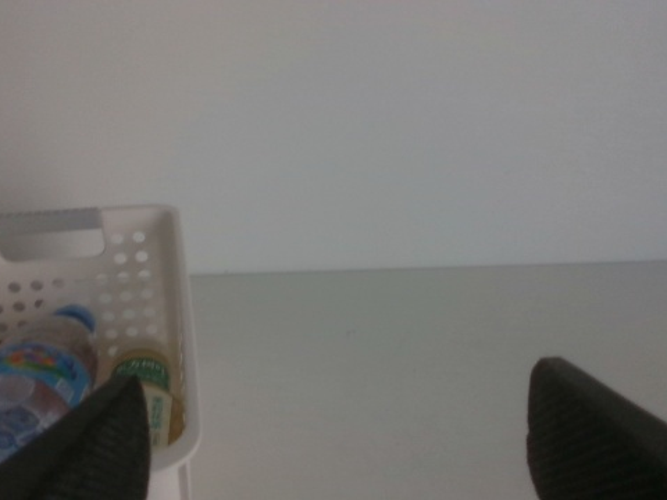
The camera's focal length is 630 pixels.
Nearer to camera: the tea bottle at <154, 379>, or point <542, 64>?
The tea bottle at <154, 379>
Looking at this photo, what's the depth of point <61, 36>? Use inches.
21.2 in
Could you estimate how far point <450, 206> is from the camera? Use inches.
26.0 in
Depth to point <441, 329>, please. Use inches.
23.3 in
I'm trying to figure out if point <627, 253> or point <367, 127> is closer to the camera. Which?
Point <367, 127>
